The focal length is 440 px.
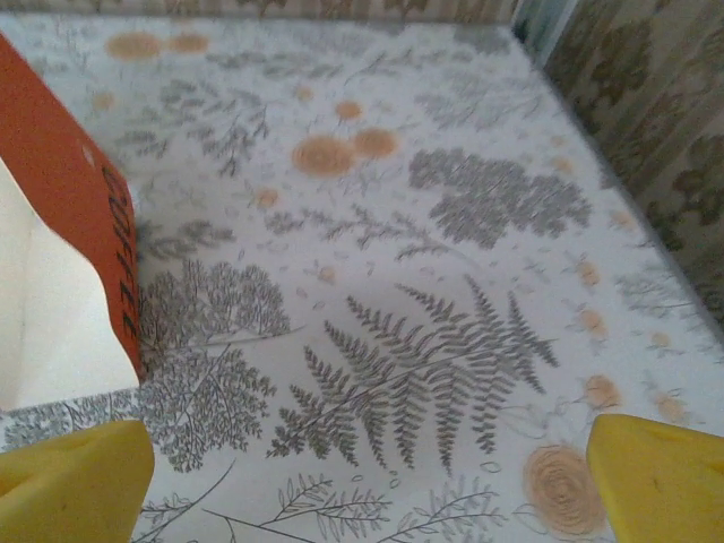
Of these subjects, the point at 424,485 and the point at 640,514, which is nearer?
the point at 640,514

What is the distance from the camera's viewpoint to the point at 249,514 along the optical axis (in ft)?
0.599

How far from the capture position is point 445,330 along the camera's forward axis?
0.794 feet

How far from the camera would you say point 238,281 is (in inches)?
9.49

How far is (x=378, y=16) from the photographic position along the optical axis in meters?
0.431

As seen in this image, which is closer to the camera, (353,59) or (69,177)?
(69,177)

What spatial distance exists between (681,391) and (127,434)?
274 mm

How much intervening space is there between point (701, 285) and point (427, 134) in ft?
0.793

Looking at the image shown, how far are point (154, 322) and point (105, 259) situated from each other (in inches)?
2.00

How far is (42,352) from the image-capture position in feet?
0.672

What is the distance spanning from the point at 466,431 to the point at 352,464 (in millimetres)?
58

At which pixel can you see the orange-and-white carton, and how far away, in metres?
[68,204], 0.166 metres

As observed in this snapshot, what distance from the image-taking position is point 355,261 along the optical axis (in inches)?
10.17

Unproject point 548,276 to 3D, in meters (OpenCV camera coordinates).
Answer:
(0.113, 0.003, 0.272)

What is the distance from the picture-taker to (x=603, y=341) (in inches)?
9.95

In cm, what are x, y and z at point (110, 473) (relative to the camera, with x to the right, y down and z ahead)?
(-4.7, 3.7, 8.0)

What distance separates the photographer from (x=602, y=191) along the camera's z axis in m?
0.323

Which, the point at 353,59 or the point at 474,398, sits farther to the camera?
the point at 353,59
